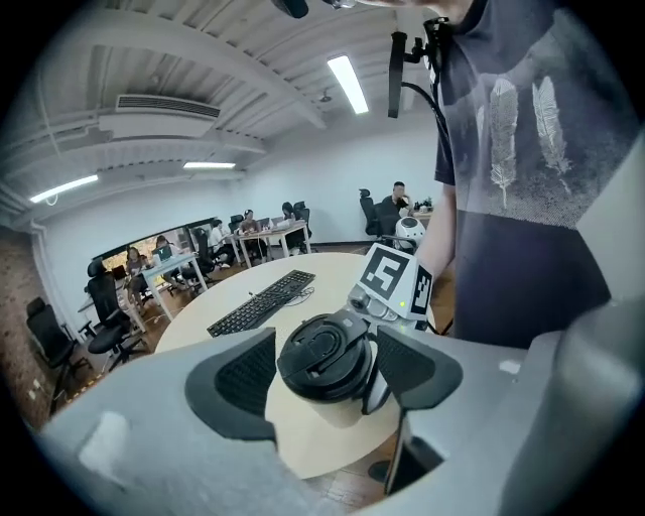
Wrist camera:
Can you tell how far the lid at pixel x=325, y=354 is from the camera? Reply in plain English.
The camera is separated from the lid at pixel x=325, y=354 by 0.12 meters.
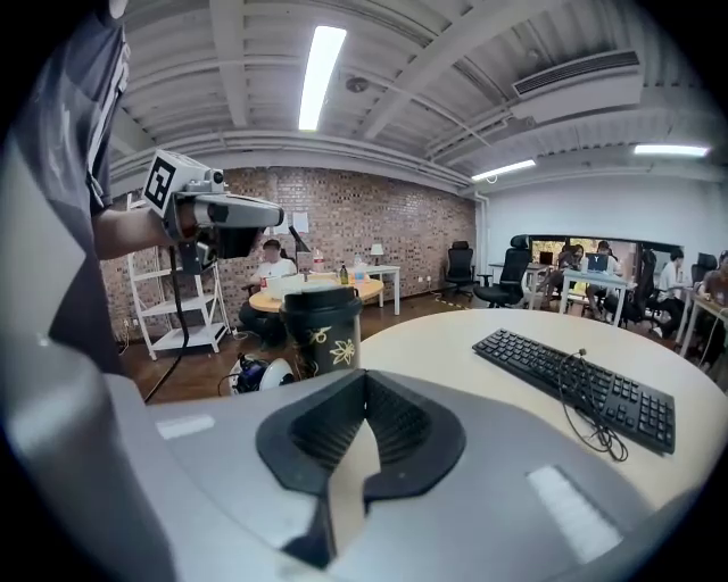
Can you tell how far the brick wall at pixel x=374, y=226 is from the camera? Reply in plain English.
The camera is separated from the brick wall at pixel x=374, y=226 by 2.87 meters.
